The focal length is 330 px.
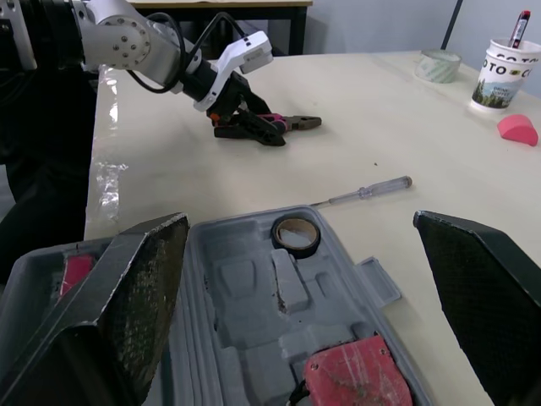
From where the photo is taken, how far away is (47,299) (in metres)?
0.239

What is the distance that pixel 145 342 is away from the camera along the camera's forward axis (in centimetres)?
6.7

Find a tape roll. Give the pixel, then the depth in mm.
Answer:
[296,234], 291 mm

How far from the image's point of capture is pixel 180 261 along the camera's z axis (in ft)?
0.305

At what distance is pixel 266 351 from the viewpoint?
0.214 m

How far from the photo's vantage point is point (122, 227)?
306 millimetres

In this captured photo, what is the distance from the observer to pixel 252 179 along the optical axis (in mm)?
367

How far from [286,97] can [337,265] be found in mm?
360

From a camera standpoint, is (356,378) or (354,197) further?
(354,197)

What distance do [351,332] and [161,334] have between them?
178 mm

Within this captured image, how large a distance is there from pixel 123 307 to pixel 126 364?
1.1 cm

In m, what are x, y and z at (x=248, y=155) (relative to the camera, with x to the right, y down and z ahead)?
(-0.027, -0.059, 0.406)

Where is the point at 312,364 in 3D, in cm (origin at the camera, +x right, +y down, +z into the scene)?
(2.6, 10.0, 20.5)

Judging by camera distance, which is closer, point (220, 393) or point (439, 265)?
point (439, 265)

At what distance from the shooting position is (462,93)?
24.01 inches

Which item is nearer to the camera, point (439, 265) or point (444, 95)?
point (439, 265)

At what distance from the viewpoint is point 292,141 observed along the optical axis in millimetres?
435

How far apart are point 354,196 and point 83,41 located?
297 mm
